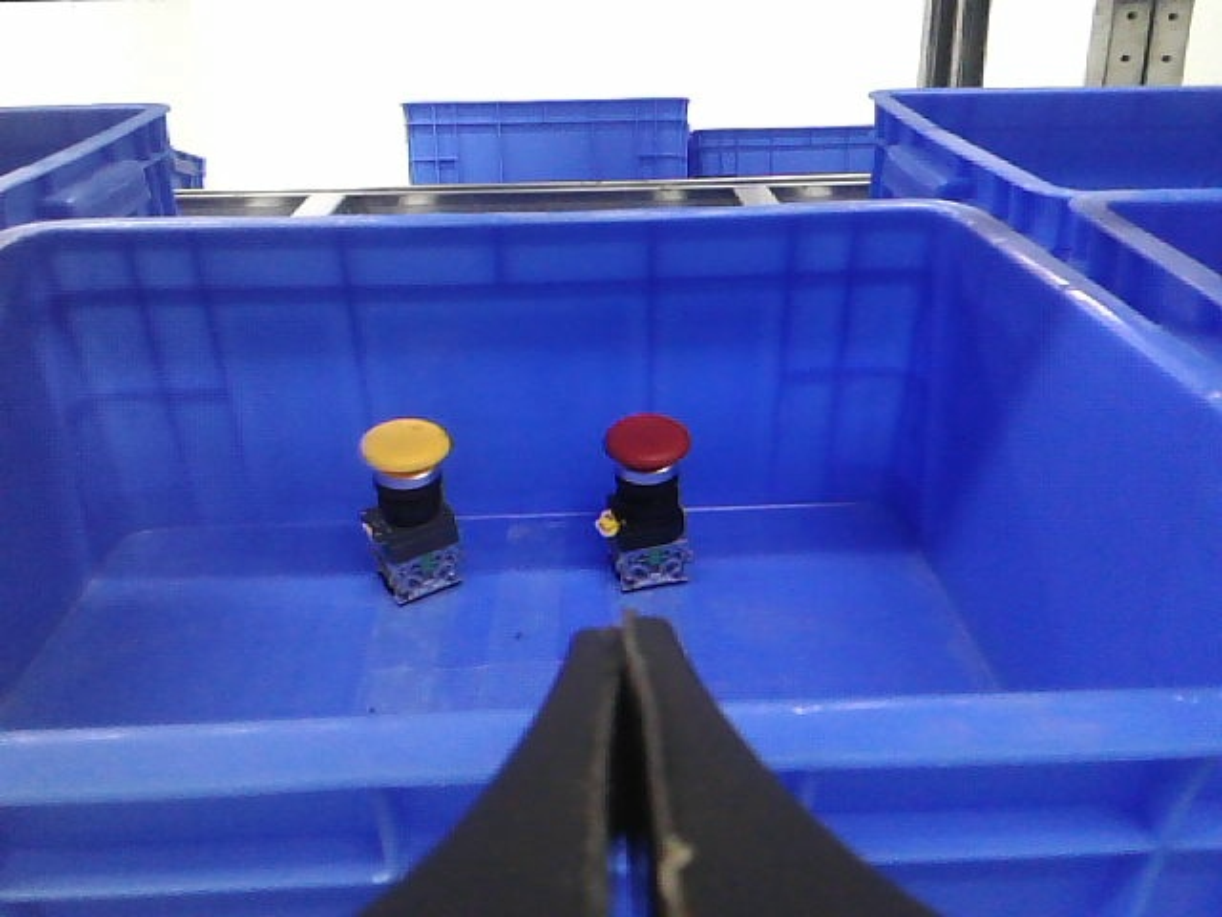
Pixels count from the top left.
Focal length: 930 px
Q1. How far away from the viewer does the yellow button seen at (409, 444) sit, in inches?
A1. Its depth is about 15.1 in.

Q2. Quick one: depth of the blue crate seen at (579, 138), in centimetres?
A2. Estimated at 109.4 cm.

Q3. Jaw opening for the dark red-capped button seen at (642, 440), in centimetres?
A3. 3.5 cm or so.

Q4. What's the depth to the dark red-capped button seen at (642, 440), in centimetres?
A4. The dark red-capped button seen at (642, 440) sits about 38.7 cm away.

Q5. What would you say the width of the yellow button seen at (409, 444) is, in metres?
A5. Maybe 0.035 m.

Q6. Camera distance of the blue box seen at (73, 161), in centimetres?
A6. That's 50.9 cm.

